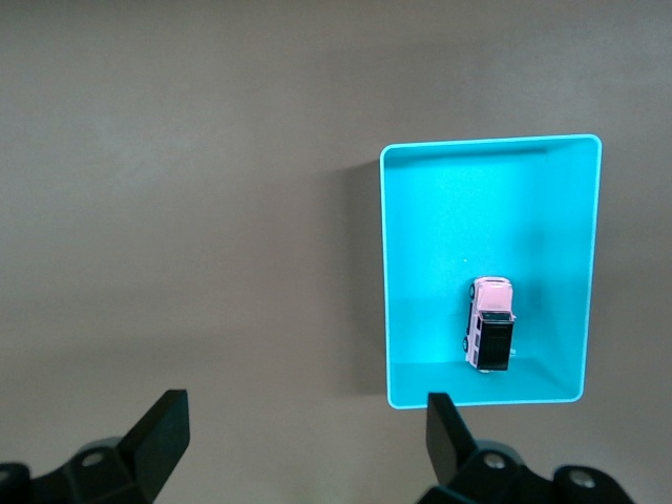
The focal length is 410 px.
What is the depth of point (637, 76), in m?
0.51
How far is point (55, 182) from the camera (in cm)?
55.7
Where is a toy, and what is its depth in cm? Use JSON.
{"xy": [486, 343], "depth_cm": 54.5}
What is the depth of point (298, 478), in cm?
65.0
